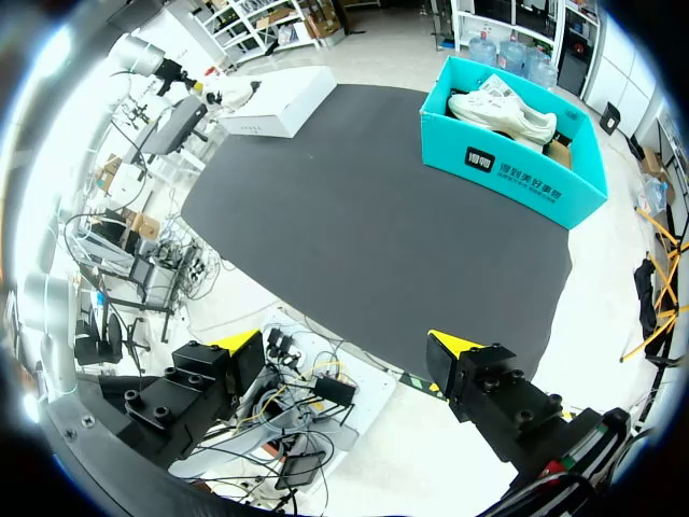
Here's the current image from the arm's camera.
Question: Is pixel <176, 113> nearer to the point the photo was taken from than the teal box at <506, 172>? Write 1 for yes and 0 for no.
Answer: 0

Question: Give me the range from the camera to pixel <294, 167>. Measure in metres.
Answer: 0.585 m

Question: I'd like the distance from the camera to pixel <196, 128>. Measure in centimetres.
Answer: 126.7 cm

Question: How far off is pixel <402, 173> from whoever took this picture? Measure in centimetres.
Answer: 48.4 cm

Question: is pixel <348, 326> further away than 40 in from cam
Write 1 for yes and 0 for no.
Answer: 0

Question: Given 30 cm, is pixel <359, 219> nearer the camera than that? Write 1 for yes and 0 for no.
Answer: 0

